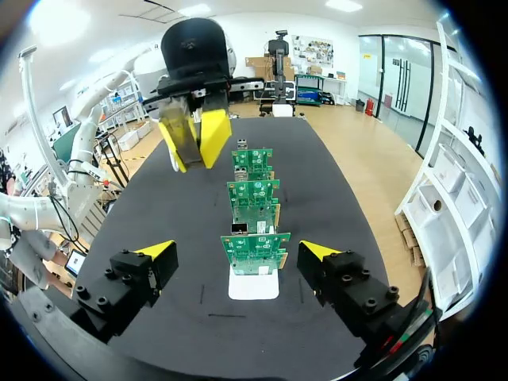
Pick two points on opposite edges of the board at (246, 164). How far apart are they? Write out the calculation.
Real size ~ 5.7 cm
Edges: (234, 165), (268, 164)
Size in the image = sqrt((268 - 234)**2 + (165 - 164)**2) = 34 px
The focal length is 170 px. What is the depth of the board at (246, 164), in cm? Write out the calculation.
Depth = focal length * real size / size in the image = 170 * 5.7 / 34 = 28.5 cm
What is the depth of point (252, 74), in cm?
308.9
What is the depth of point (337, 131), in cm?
224.3
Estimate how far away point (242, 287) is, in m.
0.231
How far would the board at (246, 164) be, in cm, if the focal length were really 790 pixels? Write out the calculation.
Depth = focal length * real size / size in the image = 790 * 5.7 / 34 = 132.4 cm
